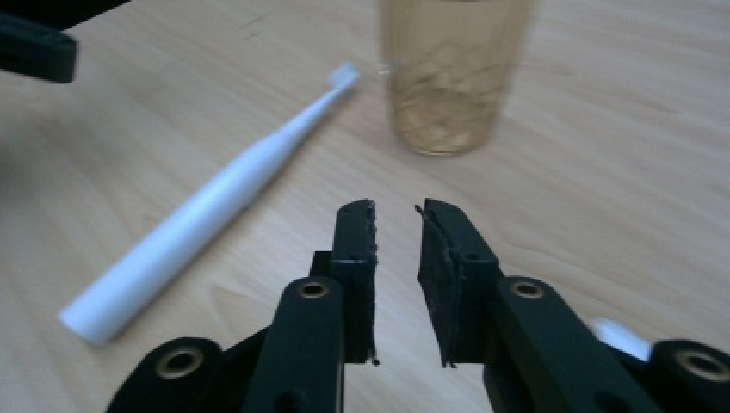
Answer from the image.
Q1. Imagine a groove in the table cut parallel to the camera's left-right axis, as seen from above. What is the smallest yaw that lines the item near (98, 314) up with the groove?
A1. 59°

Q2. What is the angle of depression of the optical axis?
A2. 54°

